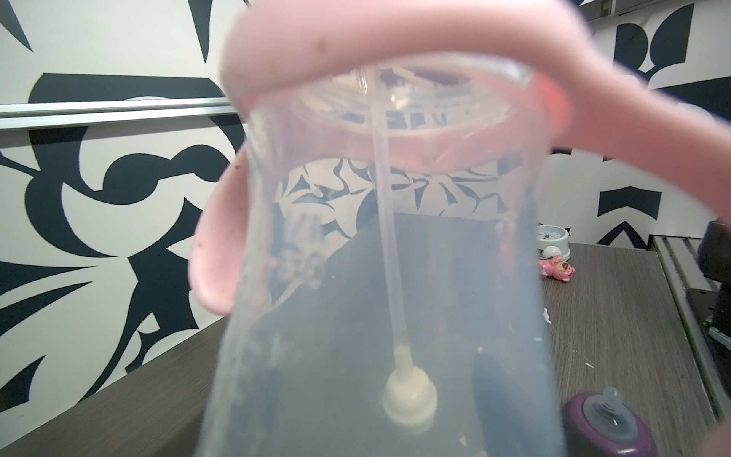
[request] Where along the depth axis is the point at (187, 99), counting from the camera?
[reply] 481 millimetres
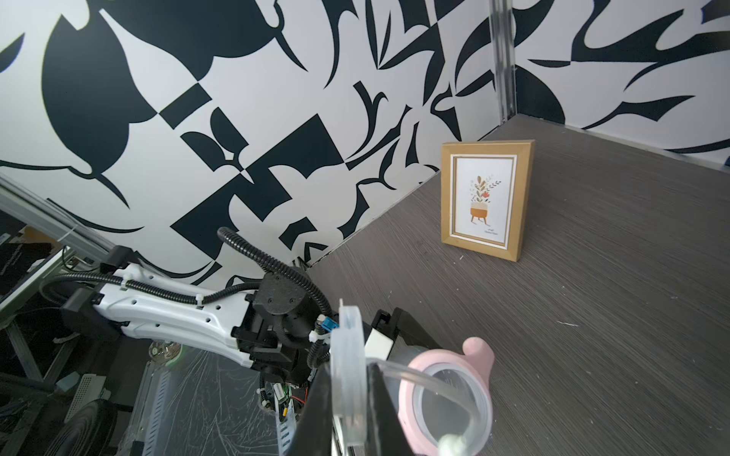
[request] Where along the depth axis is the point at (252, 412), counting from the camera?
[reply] 535 millimetres
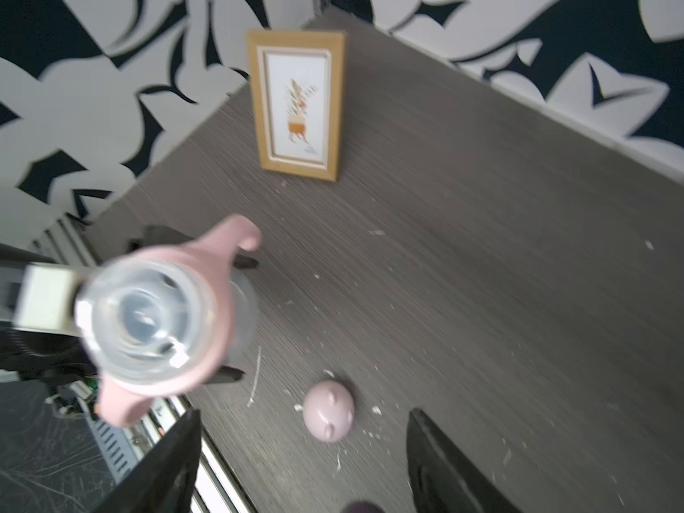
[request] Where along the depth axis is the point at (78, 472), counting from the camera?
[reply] 379 millimetres
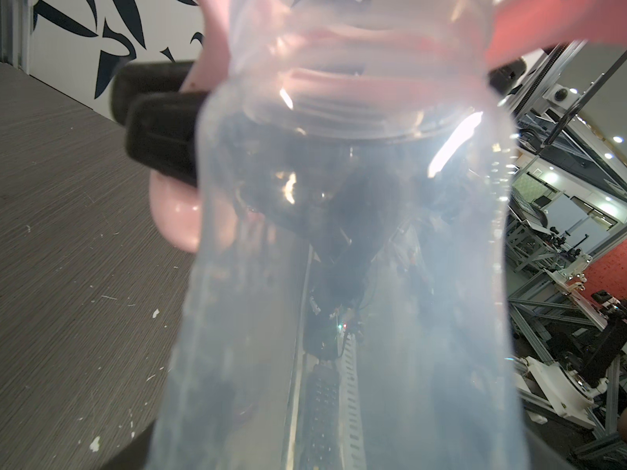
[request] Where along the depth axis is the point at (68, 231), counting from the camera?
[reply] 392 millimetres
